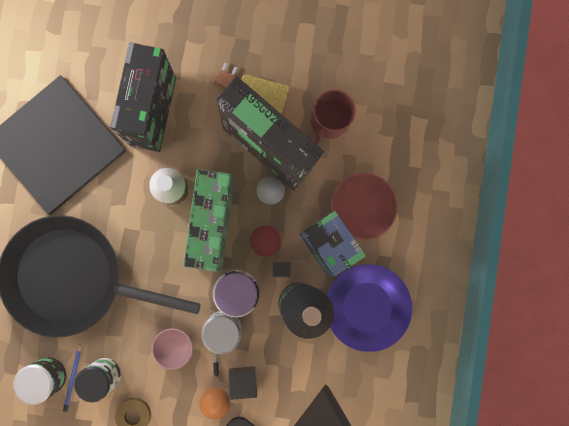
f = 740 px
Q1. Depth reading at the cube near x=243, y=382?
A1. about 4.7 ft

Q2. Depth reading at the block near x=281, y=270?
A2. about 4.8 ft

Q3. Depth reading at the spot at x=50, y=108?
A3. about 4.9 ft

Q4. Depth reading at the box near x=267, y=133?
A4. about 4.0 ft

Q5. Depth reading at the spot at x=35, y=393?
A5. about 4.5 ft

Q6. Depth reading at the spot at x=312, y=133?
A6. about 5.0 ft

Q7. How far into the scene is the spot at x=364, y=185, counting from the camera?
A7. about 5.0 ft

